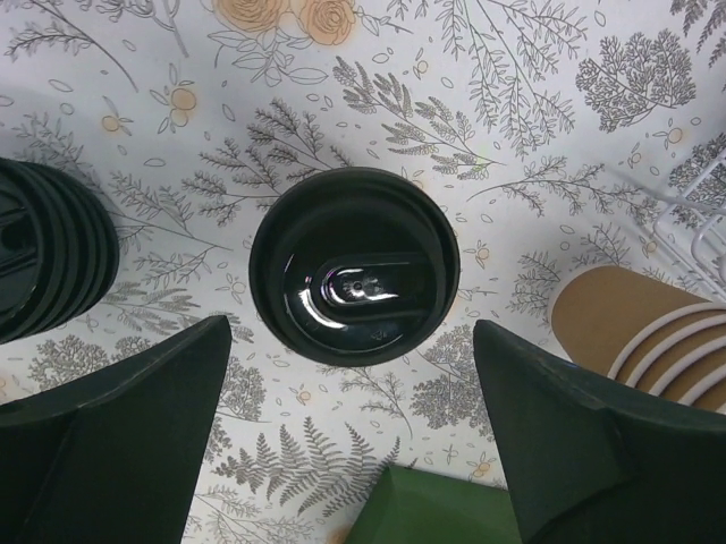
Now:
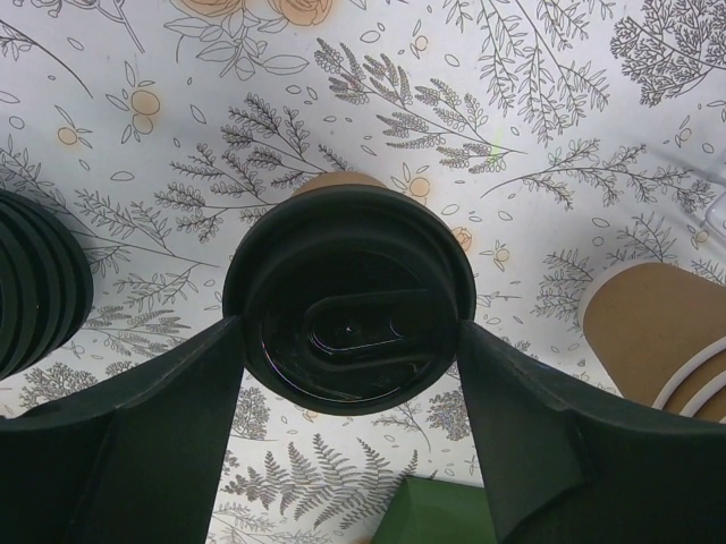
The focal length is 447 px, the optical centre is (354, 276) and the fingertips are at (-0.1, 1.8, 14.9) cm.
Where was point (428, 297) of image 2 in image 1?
[423, 262]
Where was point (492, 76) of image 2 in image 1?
[480, 98]
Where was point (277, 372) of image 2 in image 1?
[293, 320]
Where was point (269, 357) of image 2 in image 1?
[287, 305]
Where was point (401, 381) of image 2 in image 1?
[396, 334]
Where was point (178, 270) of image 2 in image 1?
[195, 251]
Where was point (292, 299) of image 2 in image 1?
[312, 255]
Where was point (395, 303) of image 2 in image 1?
[395, 265]
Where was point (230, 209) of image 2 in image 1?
[248, 197]
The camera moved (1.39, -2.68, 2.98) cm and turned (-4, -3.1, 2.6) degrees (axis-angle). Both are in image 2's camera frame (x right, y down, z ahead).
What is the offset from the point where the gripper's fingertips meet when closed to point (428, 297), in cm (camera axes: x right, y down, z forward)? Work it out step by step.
In image 1: (423, 262)
Lens distortion: small
With the camera's turn undone = (423, 262) rotated by (4, 3.1, -2.6) degrees = (447, 227)
Shift in y = 227 - 297 = -70 px
Pixels from centre = 227 - 276 = -49 px
Depth = (focal length * move down - pixels from centre * move ahead) / shift = (447 * (-2.68) - (-49) * 2.98) / (-70) = (-1197.96 - (-146.02)) / (-70) = -1051.94 / (-70) = 15.0 cm
Right of the camera = (x - centre x) * depth / focal length = (428 - 354) * 15.0 / 447 = 2.5 cm
Down from the camera = (y - centre y) * depth / focal length = (297 - 276) * 15.0 / 447 = 0.7 cm
From the fingertips = (right, down, depth) - fingertips = (2.5, 0.7, 15.0) - (-0.1, 1.8, 14.9) = (2.6, -1.1, 0.1) cm
Between the fingers? maybe
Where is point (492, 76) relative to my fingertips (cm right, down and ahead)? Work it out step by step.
In image 1: (480, 98)
Lens distortion: small
With the camera's turn undone = (480, 98) rotated by (4, 3.1, -2.6) degrees = (502, 51)
Shift in y = 51 - 76 = -25 px
Pixels from centre = 51 - 276 = -225 px
Depth = (focal length * move down - pixels from centre * move ahead) / shift = (447 * (-2.68) - (-225) * 2.98) / (-25) = (-1197.96 - (-670.5)) / (-25) = -527.46 / (-25) = 21.1 cm
Right of the camera: about 6.7 cm
Down from the camera: about -9.6 cm
From the fingertips = (right, down, depth) - fingertips = (6.7, -9.6, 21.1) - (-0.1, 1.8, 14.9) = (6.8, -11.4, 6.2) cm
Between the fingers? no
